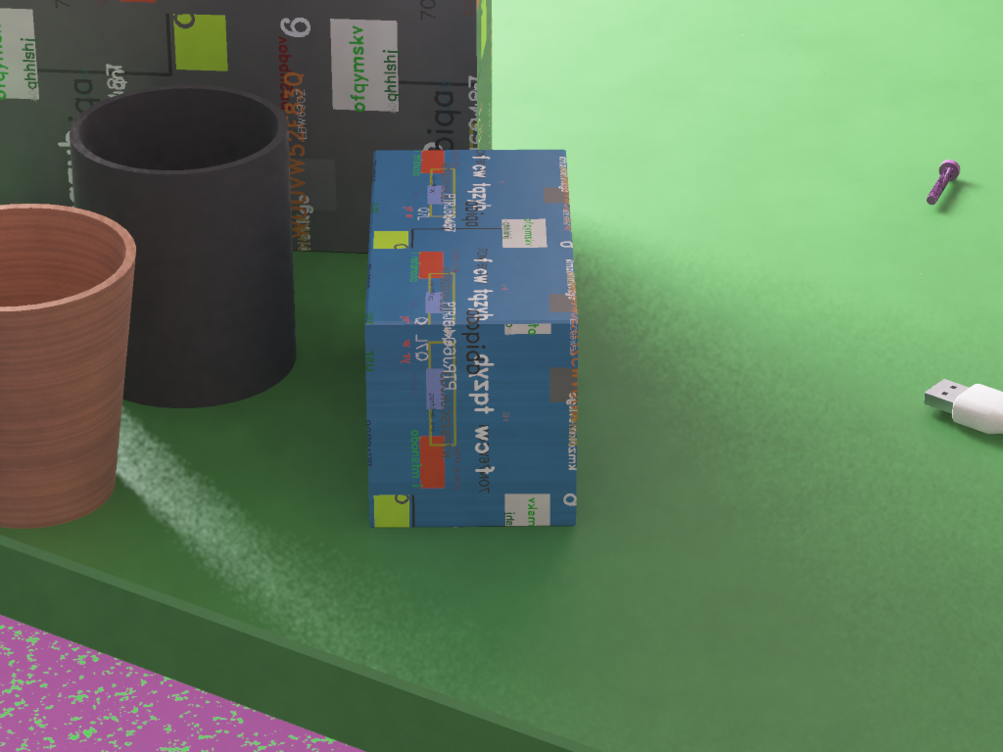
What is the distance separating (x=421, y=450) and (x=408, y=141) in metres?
0.188

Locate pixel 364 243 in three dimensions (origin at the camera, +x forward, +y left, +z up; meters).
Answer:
(1.173, 0.049, 0.047)

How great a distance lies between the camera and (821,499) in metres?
1.025

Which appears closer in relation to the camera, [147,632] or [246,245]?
[147,632]

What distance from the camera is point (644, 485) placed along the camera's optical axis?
1.033 meters

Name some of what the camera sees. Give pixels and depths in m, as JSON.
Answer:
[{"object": "bolt", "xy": [946, 175], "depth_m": 1.220}, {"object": "box", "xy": [471, 340], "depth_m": 0.979}]

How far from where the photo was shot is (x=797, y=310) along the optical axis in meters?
1.137

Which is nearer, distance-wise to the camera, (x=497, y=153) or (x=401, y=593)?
(x=401, y=593)

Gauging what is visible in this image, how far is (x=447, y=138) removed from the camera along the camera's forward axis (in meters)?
1.151

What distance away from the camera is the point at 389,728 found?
3.102 ft

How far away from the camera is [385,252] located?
1017 millimetres

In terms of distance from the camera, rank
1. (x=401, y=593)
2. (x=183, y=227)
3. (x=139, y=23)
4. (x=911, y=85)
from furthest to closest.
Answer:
(x=911, y=85) → (x=139, y=23) → (x=183, y=227) → (x=401, y=593)

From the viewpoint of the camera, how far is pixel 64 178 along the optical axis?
3.844 feet

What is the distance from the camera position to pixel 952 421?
106.8cm

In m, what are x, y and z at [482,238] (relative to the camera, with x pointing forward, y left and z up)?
(1.025, 0.006, 0.043)

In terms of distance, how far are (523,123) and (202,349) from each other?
24.9 centimetres

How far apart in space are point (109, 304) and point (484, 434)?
11.9cm

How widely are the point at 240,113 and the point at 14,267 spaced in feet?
0.348
